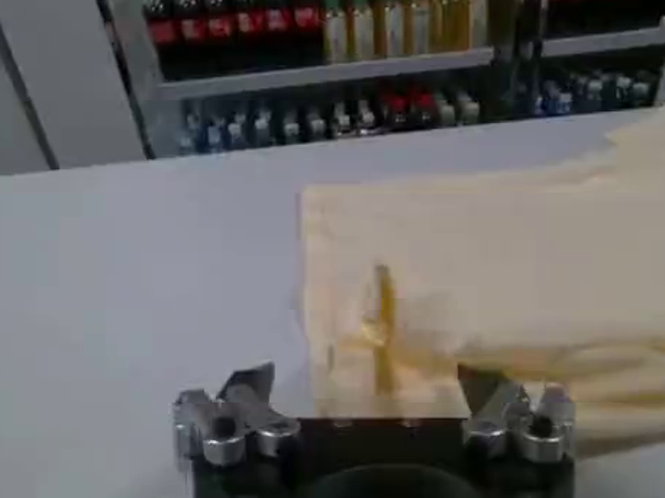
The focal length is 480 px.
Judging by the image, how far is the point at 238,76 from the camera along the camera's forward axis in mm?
1202

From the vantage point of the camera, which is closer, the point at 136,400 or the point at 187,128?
the point at 136,400

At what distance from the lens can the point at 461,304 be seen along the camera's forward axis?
30.2cm

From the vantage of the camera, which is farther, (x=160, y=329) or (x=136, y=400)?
(x=160, y=329)

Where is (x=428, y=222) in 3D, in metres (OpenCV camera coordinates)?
(0.079, -0.022, 0.394)

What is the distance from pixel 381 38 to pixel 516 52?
33.2 centimetres

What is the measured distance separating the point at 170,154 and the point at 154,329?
3.605 ft

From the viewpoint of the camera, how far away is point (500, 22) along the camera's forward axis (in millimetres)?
1180

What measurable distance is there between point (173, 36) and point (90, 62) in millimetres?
747

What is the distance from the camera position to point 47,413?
0.260 m

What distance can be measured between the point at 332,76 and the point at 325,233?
93.2 centimetres

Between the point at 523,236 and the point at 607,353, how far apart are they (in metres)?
0.126

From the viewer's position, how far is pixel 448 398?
0.242 m

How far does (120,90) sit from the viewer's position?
179.2cm

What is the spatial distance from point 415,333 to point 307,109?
4.054 ft

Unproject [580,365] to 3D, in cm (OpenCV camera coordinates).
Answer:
(13.2, 6.2, 25.1)

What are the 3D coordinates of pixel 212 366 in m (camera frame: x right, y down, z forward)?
(-0.070, 0.069, 0.277)

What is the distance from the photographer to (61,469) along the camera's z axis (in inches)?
8.98

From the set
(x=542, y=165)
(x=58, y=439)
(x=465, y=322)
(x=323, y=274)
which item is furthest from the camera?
(x=542, y=165)

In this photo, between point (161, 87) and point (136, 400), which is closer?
point (136, 400)

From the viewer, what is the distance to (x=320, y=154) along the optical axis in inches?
21.26

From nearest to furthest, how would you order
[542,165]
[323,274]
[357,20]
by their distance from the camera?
1. [323,274]
2. [542,165]
3. [357,20]

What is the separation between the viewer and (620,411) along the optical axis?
0.225m
